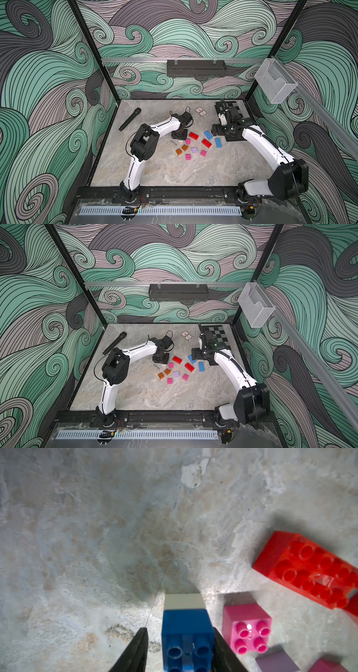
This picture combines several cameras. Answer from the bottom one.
How far away does the white brick at column 182, row 601 sit from the point where this was shot? (Unit: centimeters)
Answer:
10 cm
